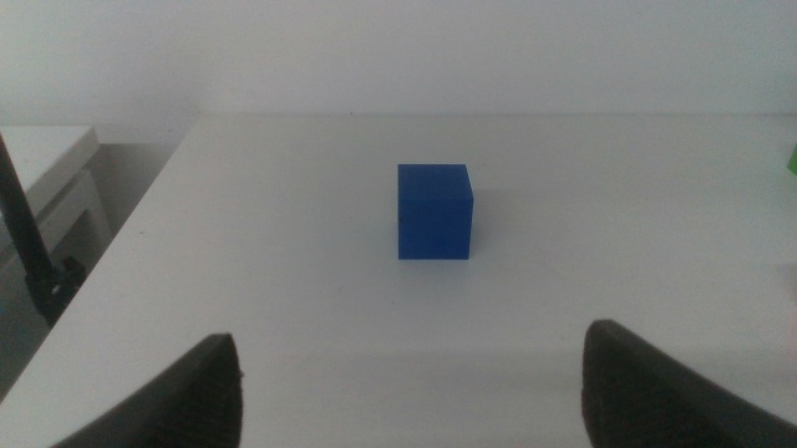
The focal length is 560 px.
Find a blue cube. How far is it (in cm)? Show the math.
Pixel: (436, 212)
Endpoints: (435, 164), (435, 259)
Span in the image = 259 − 164 = 95 px
Actual span ≈ 6.7 cm
Depth = focal length × actual span / span in the image = 560 × 6.7 / 95 = 39.5 cm
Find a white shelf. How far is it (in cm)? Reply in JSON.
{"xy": [42, 162], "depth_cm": 52.1}
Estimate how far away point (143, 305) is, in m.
0.36
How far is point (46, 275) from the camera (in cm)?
45.8
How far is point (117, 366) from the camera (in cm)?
31.4
